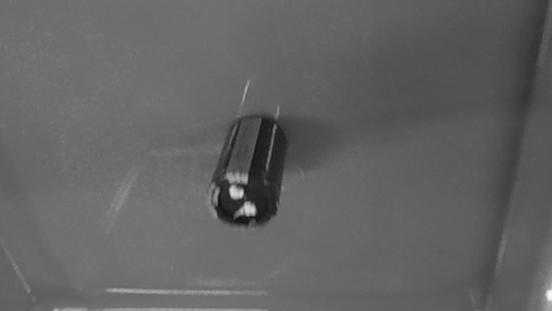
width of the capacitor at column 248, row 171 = 2.8 centimeters
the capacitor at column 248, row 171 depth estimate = 21.2 centimeters
